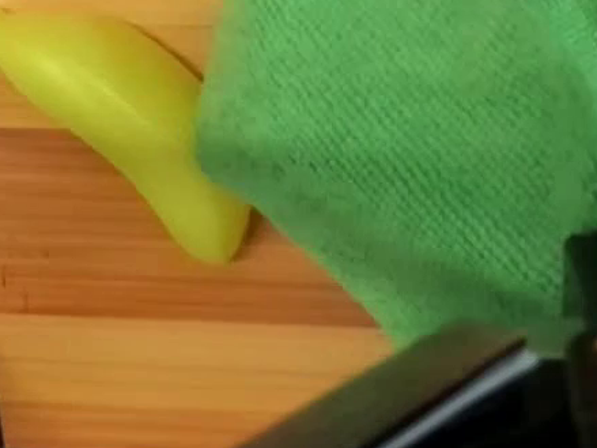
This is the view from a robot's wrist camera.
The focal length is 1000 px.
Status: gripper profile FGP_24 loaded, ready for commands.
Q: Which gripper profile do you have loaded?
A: The loaded gripper profile is FGP_24.
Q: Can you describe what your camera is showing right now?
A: A green textured cloth partly covers a smooth, yellow, curved object on a striped wooden surface, with part of a dark gripper at the lower right.
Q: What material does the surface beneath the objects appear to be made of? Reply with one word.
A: Wood
Q: Estimate how far from the lens the point at (74, 356) is. In millimeters, please.
A: 329 millimeters
